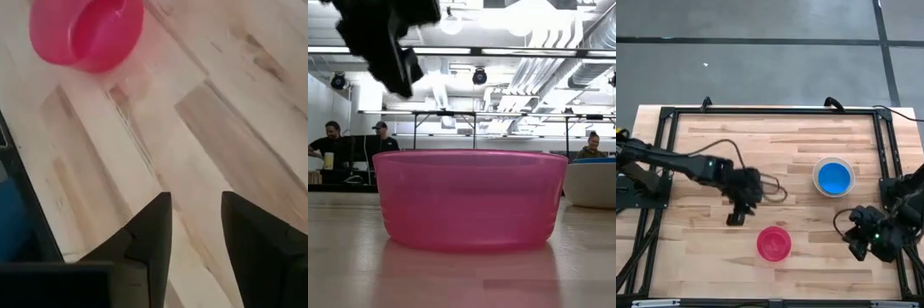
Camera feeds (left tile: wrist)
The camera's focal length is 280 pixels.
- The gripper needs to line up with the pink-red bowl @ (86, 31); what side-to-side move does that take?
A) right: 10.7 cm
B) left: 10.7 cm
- B
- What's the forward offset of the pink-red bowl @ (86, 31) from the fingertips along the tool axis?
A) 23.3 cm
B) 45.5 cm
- A
